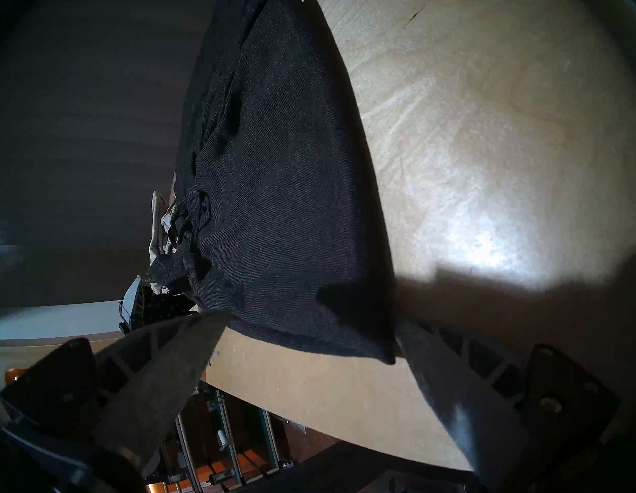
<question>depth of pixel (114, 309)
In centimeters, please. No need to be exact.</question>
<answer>144 cm.</answer>
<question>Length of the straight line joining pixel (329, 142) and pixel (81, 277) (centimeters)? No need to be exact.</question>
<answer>278 cm.</answer>
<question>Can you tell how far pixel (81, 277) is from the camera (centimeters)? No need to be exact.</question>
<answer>189 cm.</answer>
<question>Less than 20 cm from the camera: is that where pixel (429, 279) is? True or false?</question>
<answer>True.</answer>
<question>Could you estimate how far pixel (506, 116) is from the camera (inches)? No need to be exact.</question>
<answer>3 in.</answer>
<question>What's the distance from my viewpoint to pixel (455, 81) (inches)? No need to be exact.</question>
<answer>3 in.</answer>
